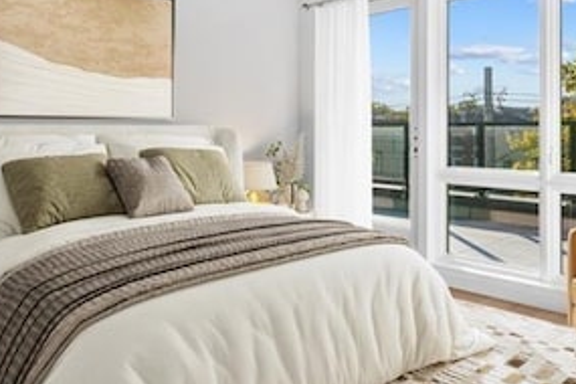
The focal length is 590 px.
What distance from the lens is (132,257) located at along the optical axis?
87.0 inches

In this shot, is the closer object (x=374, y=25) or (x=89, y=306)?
(x=89, y=306)

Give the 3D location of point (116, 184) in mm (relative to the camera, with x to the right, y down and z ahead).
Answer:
(-863, -52, 3088)

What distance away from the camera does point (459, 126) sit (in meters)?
4.13

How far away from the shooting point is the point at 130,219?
9.67ft

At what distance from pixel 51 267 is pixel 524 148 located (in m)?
2.89

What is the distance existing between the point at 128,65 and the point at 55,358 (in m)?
2.54

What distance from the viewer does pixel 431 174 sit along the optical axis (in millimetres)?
4231

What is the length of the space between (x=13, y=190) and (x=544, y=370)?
8.51 feet

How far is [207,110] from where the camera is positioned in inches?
176

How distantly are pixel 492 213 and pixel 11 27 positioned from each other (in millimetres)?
3238

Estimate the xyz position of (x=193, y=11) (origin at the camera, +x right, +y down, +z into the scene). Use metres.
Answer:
(-0.69, -1.34, 4.29)

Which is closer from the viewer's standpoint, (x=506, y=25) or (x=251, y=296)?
(x=251, y=296)

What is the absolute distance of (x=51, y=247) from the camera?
2.41m

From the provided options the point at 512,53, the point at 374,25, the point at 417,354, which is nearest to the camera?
the point at 417,354

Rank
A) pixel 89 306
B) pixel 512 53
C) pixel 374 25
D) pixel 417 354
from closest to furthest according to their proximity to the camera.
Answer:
pixel 89 306, pixel 417 354, pixel 512 53, pixel 374 25

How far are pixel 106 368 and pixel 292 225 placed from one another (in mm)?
1198

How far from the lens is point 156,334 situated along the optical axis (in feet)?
6.09

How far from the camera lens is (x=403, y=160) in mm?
4553

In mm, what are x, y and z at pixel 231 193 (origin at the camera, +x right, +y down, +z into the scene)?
(-328, -11, 3589)

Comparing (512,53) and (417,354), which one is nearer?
(417,354)

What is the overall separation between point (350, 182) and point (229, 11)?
164 cm

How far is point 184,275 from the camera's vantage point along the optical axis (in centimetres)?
209
